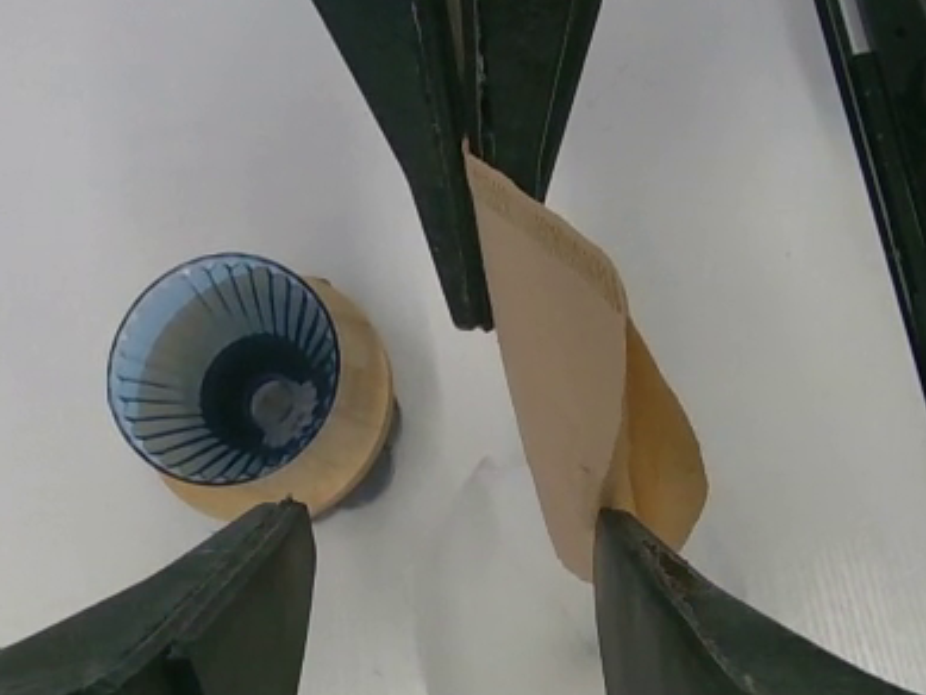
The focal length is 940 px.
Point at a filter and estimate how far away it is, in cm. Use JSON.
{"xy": [222, 358], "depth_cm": 42.8}
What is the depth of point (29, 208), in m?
0.578
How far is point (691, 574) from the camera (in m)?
0.109
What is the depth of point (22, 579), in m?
0.520
